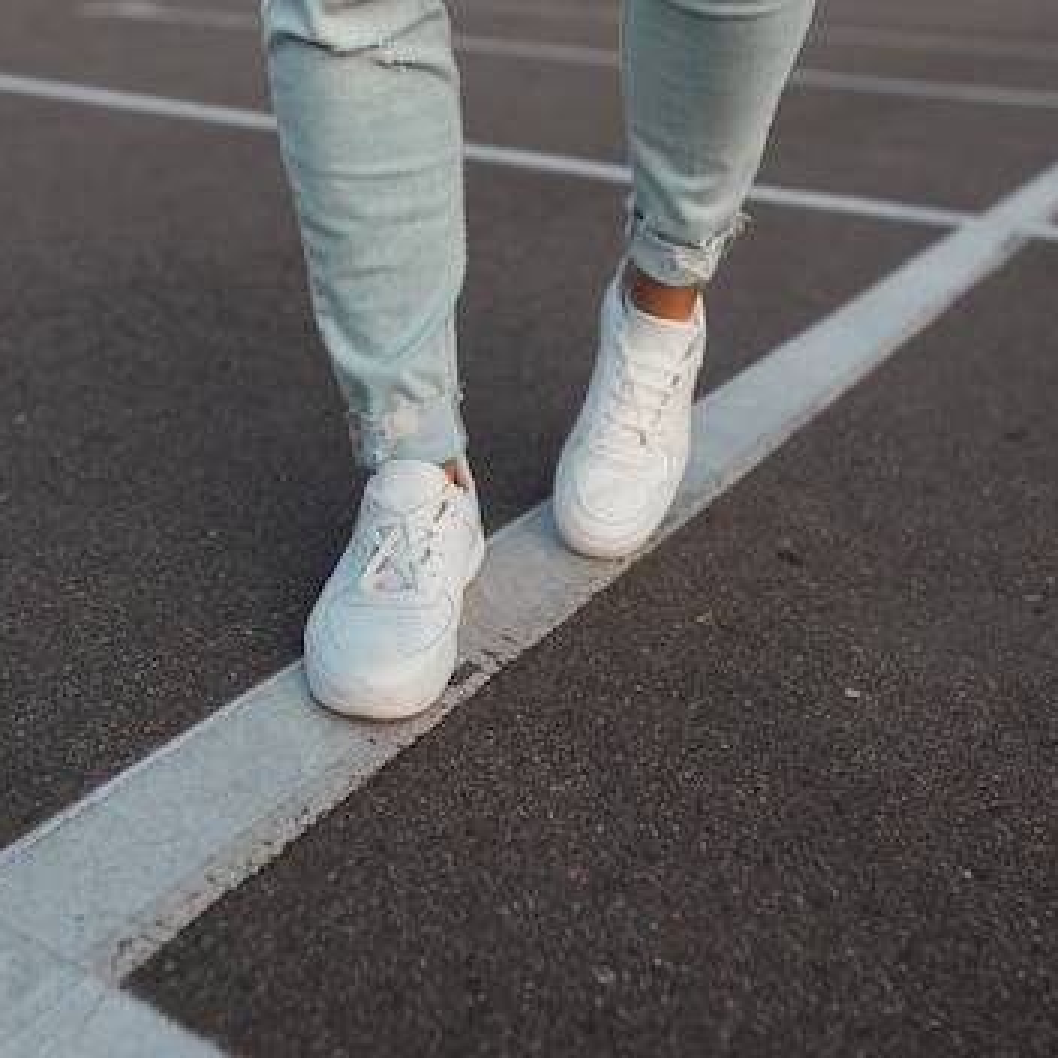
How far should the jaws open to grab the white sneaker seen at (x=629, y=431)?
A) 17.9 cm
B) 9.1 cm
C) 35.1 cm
B)
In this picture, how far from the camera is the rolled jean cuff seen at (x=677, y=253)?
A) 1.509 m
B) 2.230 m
A)
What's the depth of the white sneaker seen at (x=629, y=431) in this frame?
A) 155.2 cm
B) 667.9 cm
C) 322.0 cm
A)
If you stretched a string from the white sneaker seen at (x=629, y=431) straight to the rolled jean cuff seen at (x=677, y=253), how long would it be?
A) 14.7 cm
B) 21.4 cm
A)
